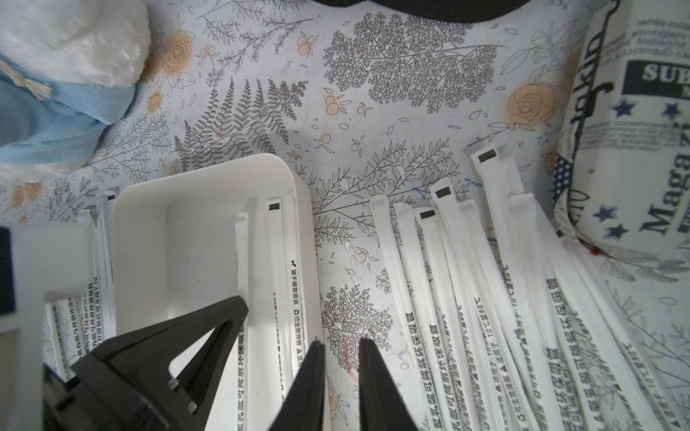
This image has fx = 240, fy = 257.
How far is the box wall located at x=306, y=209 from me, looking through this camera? 0.184 meters
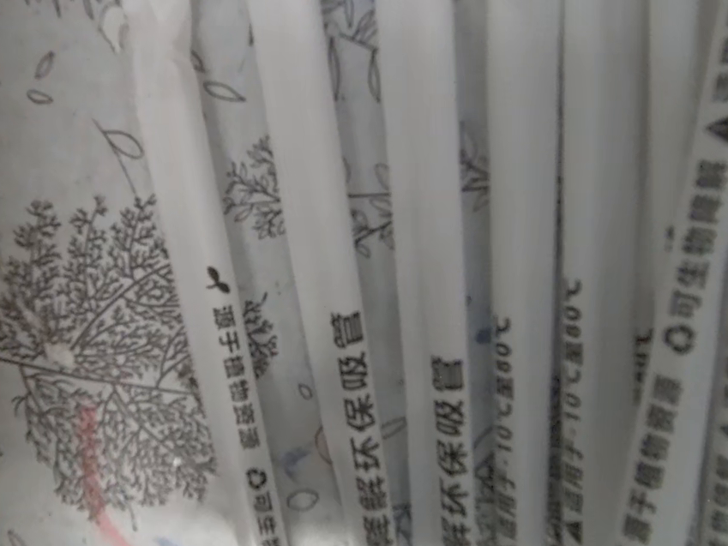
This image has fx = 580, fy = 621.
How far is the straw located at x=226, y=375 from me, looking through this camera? 0.108 meters
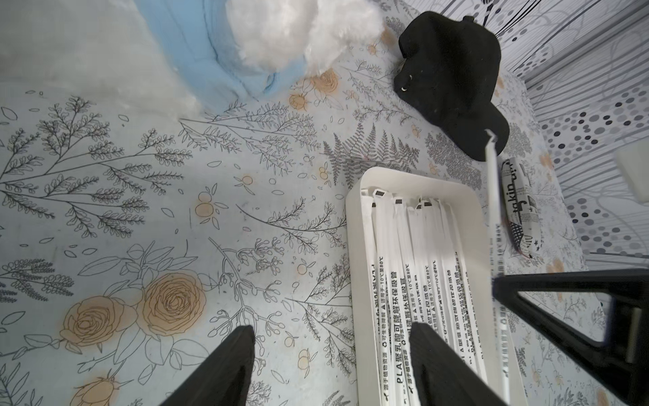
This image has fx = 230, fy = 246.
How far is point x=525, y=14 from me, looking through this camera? 0.480 meters
